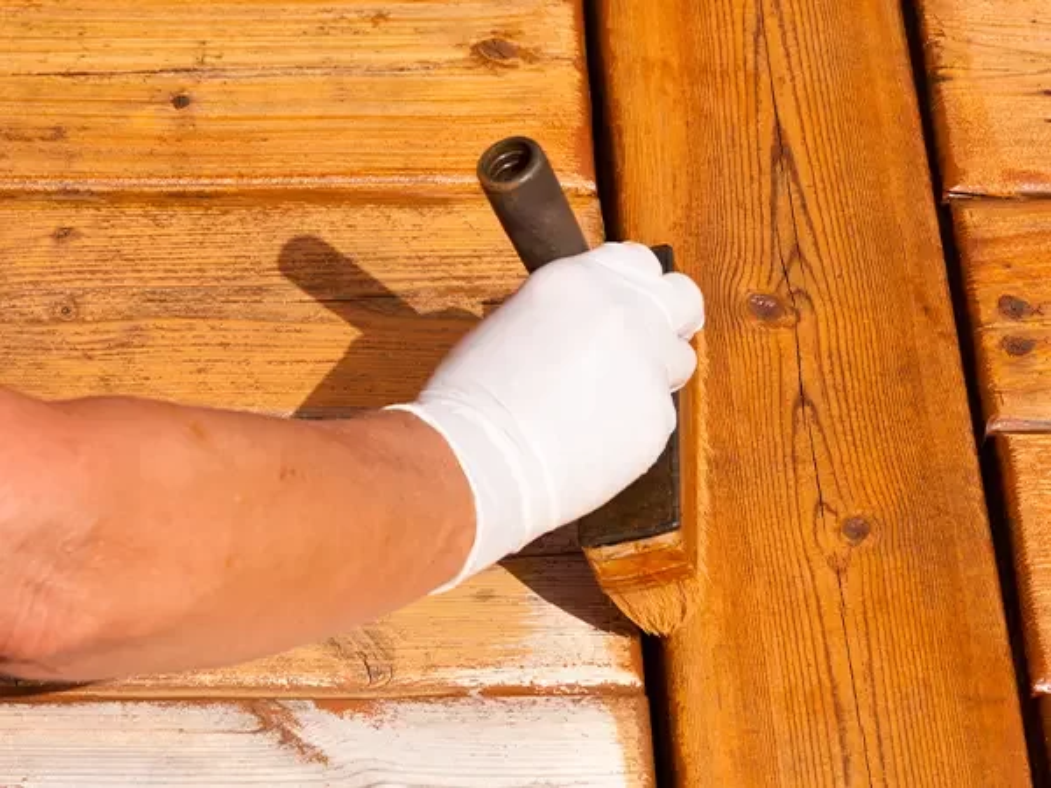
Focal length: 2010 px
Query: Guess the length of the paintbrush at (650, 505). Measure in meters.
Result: 0.216 m.
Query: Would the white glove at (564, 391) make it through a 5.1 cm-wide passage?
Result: No.
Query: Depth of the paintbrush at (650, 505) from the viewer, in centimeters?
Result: 84.9 cm.
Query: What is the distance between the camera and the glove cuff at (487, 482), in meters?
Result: 0.791 m.
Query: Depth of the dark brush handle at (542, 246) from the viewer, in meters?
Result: 0.871 m.
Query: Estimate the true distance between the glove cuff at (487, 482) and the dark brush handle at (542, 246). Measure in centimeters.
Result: 12.9 cm.
